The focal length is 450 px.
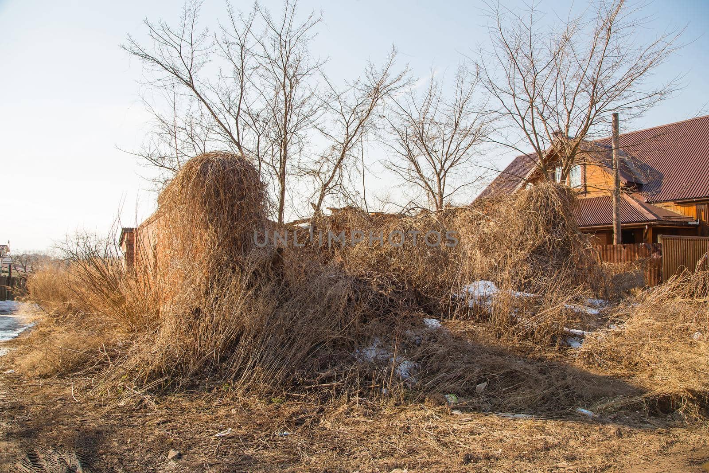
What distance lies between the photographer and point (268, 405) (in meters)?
4.61

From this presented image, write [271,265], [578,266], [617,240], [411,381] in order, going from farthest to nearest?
[617,240] > [578,266] > [271,265] > [411,381]

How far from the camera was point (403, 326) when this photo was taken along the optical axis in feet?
21.4

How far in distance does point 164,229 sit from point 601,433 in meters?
5.90

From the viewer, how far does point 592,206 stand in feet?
68.9

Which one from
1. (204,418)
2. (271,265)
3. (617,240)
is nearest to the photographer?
(204,418)

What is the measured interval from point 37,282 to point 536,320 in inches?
516

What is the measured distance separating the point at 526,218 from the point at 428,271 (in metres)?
2.62

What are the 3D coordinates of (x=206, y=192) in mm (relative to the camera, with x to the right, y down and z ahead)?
(-2065, -613, 6234)

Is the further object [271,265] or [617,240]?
[617,240]

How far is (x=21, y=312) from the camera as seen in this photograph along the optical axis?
1238cm

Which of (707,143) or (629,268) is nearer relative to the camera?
(629,268)

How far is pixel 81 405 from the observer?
4516 millimetres

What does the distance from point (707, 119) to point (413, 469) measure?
81.1ft

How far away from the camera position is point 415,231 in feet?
28.5

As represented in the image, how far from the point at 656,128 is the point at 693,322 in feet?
65.5

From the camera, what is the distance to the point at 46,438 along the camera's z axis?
3.68 metres

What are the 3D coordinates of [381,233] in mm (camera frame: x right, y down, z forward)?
(537, -62, 8930)

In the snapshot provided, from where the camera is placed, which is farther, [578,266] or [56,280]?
[56,280]

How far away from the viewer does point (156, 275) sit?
6273mm

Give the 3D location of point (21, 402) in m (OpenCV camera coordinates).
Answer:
(-3.44, 1.71, 4.61)

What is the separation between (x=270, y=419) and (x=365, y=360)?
1.64 meters

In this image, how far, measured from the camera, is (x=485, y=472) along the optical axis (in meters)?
3.26
